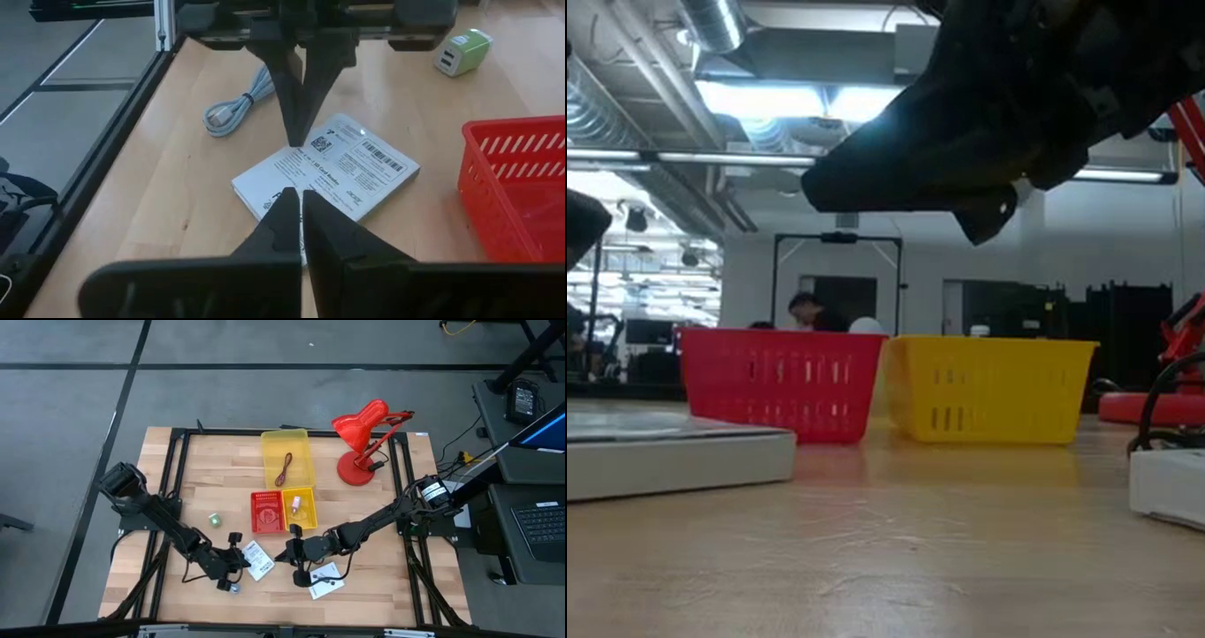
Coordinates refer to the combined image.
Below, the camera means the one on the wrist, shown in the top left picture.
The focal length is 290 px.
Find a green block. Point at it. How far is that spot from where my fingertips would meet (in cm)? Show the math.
Where the fingertips would meet: at (309, 208), depth ≈ 10.9 cm
Green block: at (461, 51), depth ≈ 27.3 cm
Forward = object depth − fingertip depth = 27.3 − 10.9 = 16.4 cm
Right of the fingertips ≈ 16.2 cm
Down from the fingertips ≈ -12.1 cm
Straight-line distance = √(forward² + right² + down²) = √(16.4² + 16.2² + (-12.1)²) = 26.0 cm
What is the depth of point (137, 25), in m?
2.14
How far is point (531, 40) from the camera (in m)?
0.32
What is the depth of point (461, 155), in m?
0.23
